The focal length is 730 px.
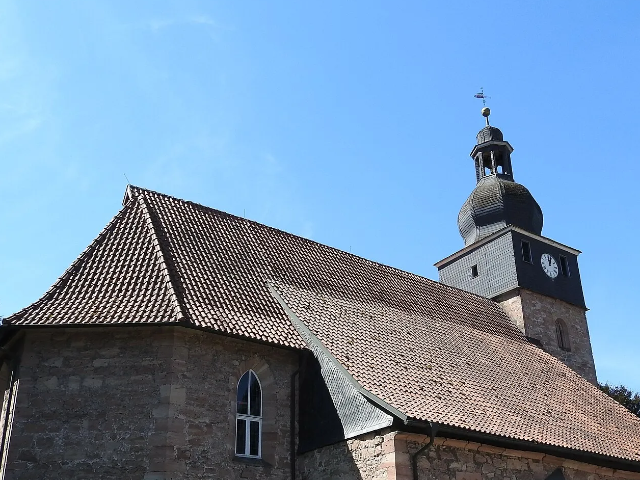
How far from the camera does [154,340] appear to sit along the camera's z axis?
1465cm

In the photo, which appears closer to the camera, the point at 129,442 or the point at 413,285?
the point at 129,442

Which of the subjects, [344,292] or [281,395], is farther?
[344,292]

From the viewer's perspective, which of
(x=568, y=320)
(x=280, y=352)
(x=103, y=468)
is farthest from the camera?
(x=568, y=320)

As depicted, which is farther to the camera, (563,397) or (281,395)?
(563,397)

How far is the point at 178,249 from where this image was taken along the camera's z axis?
1755cm

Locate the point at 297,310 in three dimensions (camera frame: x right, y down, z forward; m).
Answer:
(-0.52, 1.70, 17.39)

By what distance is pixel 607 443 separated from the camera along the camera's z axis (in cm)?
1776

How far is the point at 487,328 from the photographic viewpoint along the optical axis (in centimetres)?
2368

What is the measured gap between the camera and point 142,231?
17.8 meters

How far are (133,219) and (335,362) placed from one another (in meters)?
6.61

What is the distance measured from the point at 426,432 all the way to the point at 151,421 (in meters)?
5.23

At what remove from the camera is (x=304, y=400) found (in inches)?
629

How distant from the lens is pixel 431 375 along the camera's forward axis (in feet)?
54.6

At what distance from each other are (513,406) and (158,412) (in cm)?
839

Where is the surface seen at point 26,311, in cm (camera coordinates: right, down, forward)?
(-590, 145, 1485)

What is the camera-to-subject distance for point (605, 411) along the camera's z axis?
20.9m

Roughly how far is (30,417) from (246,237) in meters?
7.95

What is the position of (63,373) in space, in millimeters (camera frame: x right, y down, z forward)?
(-5026, 2633, 14403)

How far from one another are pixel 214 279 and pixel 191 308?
2.02 meters

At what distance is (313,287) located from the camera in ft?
64.0

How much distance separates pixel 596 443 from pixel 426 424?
21.0 ft

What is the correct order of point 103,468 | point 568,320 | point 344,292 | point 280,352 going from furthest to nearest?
point 568,320 > point 344,292 > point 280,352 > point 103,468
